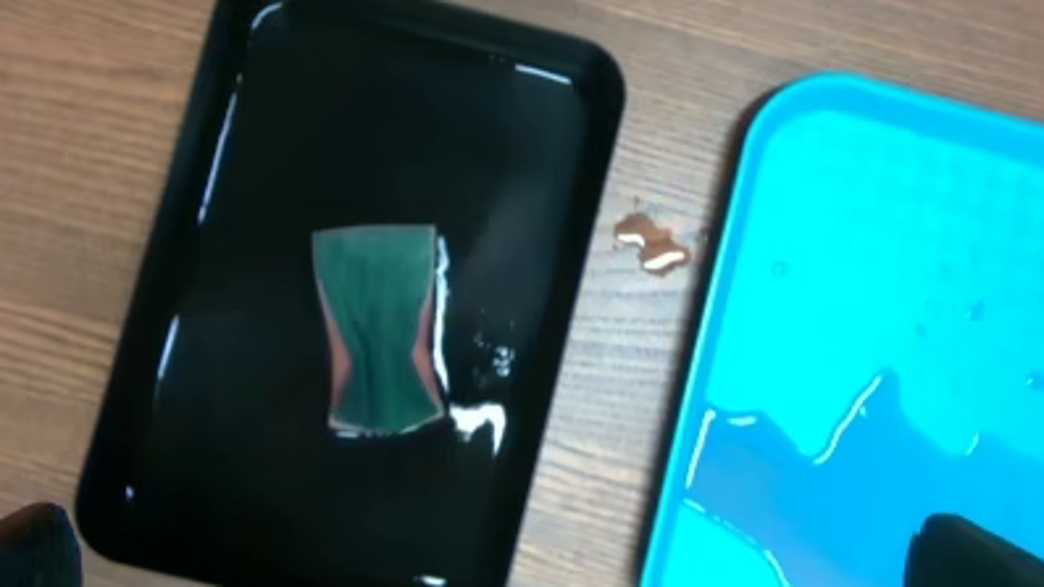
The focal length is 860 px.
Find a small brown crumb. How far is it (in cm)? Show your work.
Pixel: (648, 246)
Opposite edges: (623, 218), (678, 267)
Apparent size = sqrt((678 - 623)^2 + (267 - 218)^2) = 74 px
True size: about 3.6 cm
Distance from the camera = focal length * true size / apparent size = 860 * 3.6 / 74 = 41.8 cm
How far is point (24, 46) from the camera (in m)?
0.410
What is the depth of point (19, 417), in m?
0.398
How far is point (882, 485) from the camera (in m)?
0.421
